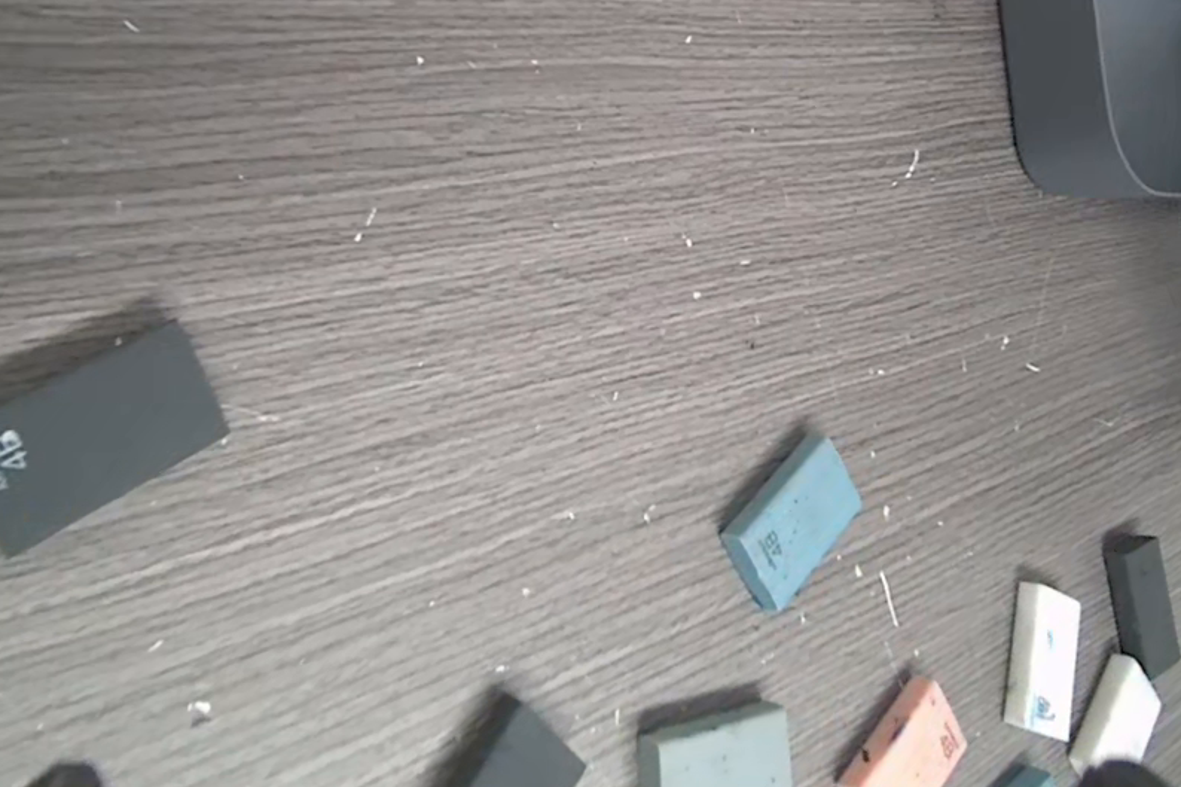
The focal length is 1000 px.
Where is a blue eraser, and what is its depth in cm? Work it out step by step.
Position in the image: (809, 503)
Edge pixels: (745, 581), (842, 464)
Size in the image = √((842 − 745)² + (581 − 464)²) = 152 px
Actual size ≈ 4.6 cm
Distance = focal length × actual size ÷ size in the image = 1000 × 4.6 ÷ 152 = 30.3 cm
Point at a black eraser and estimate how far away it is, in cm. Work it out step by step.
Position in the image: (76, 441)
Edge pixels: (60, 376), (119, 496)
Size in the image = √((119 − 60)² + (496 − 376)²) = 134 px
Actual size ≈ 2.4 cm
Distance = focal length × actual size ÷ size in the image = 1000 × 2.4 ÷ 134 = 17.9 cm
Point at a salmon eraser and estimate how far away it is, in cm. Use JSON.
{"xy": [899, 769], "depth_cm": 29.7}
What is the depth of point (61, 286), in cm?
20.1
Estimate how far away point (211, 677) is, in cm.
20.6
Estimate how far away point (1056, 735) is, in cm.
34.3
